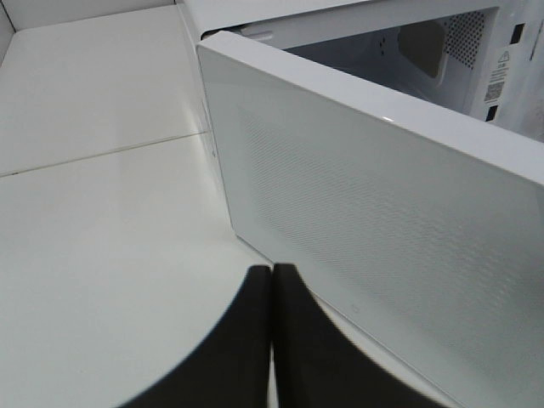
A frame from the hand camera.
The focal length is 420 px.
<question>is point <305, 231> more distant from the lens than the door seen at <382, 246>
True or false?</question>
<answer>true</answer>
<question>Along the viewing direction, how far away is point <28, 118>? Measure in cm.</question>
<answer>73.9 centimeters or so.</answer>
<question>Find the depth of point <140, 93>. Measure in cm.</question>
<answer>It's roughly 77.9 centimeters from the lens.</answer>
